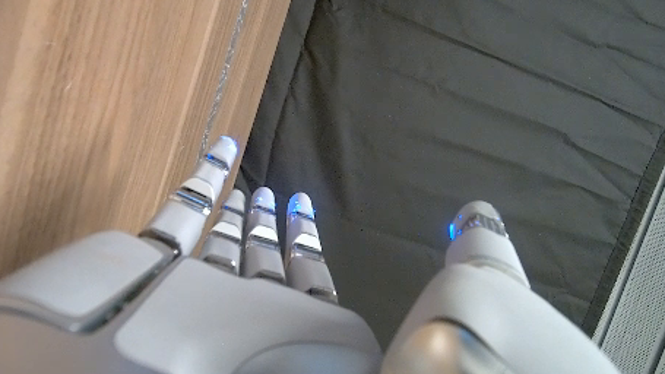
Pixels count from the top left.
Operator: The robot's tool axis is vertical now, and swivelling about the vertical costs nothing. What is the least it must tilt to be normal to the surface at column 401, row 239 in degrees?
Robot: 89
